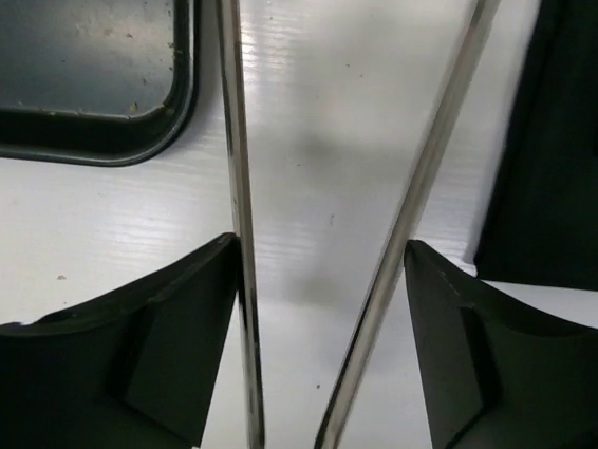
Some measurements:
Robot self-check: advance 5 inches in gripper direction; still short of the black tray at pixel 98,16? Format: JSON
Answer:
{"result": false}
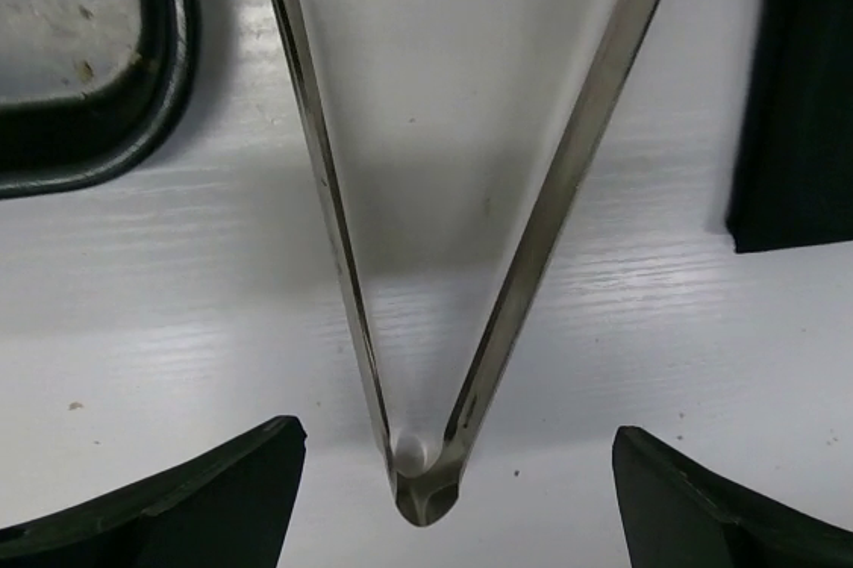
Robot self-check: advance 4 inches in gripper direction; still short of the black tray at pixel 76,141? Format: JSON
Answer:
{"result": false}
